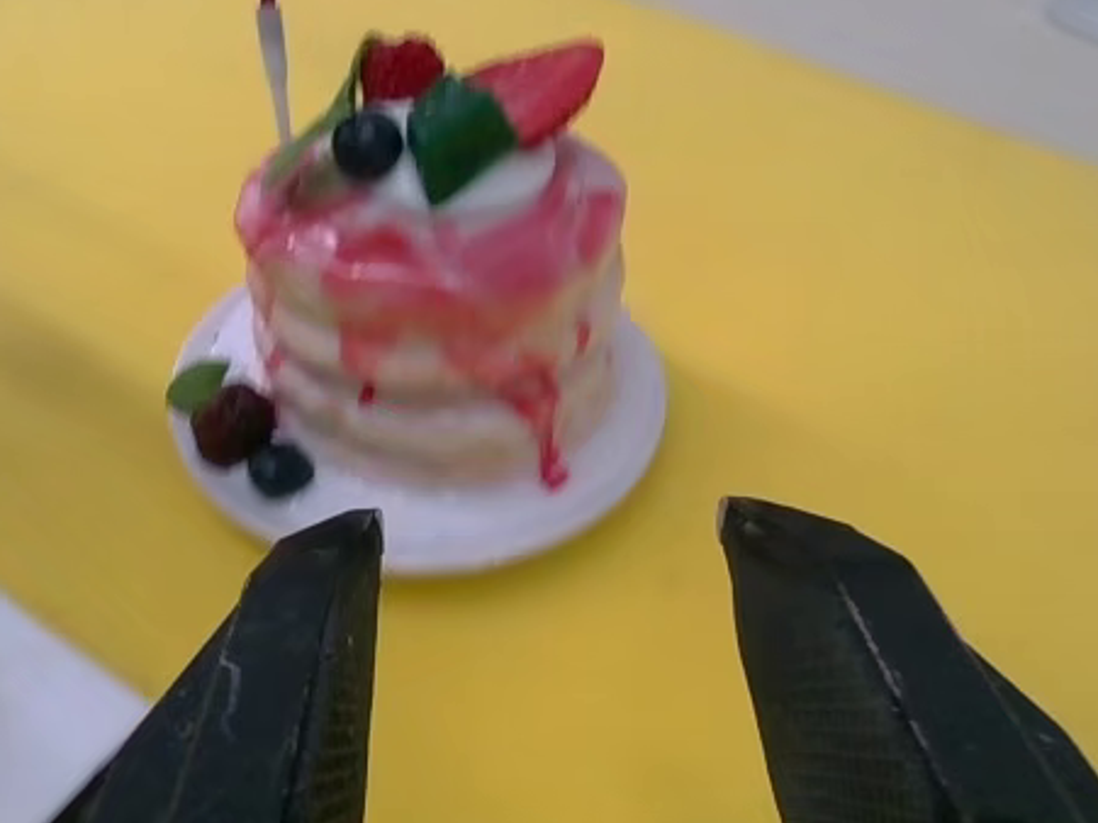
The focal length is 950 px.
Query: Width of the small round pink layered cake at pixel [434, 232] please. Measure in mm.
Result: Best guess: 78 millimetres.
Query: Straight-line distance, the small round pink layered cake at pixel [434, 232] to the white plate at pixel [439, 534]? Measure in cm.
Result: ~6.4 centimetres
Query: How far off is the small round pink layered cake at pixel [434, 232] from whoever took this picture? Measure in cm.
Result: The camera is 18.3 centimetres from the small round pink layered cake at pixel [434, 232].
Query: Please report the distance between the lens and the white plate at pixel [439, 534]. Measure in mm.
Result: The white plate at pixel [439, 534] sits about 204 millimetres away.
